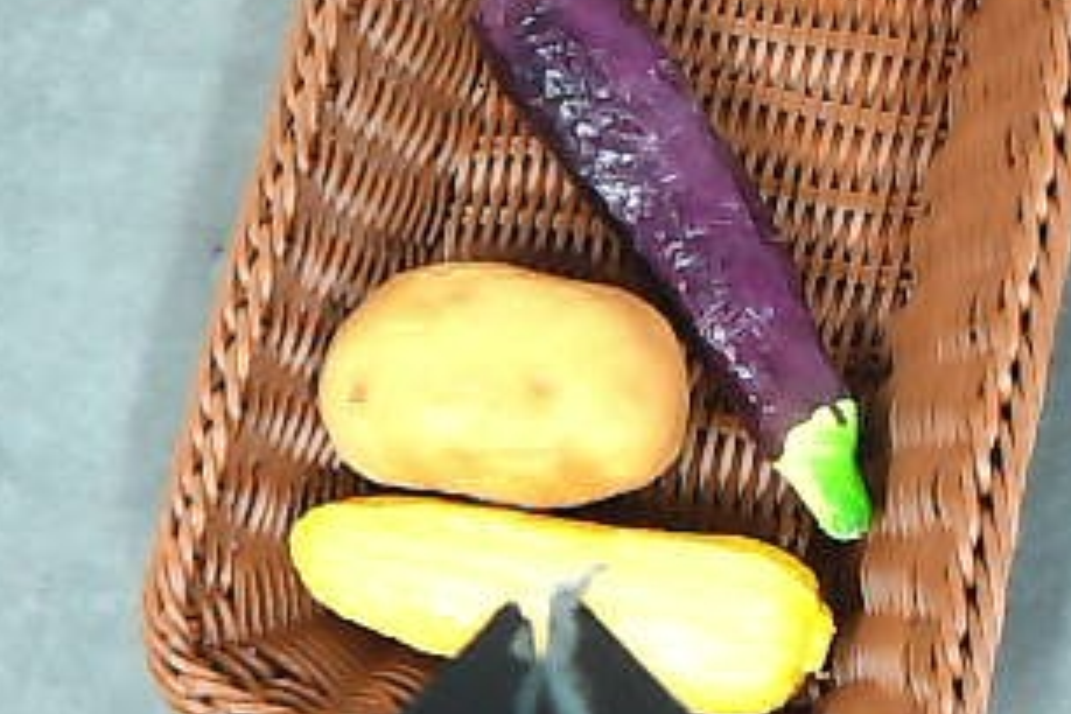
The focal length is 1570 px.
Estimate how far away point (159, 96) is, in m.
0.473
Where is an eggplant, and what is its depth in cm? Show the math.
Position in the image: (586, 71)
Edge pixels: (653, 271), (756, 199)
Size in the image = √((756 − 653)² + (271 − 199)²) = 126 px
Physical size ≈ 3.1 cm
Depth = focal length × physical size / size in the image = 1570 × 3.1 / 126 = 38.6 cm
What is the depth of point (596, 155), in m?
0.393
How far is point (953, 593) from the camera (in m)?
0.342
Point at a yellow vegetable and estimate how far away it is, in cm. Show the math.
Position in the image: (719, 614)
Edge pixels: (304, 574), (832, 640)
Size in the image = √((832 − 304)² + (640 − 574)²) = 532 px
Physical size ≈ 13.0 cm
Depth = focal length × physical size / size in the image = 1570 × 13.0 / 532 = 38.4 cm
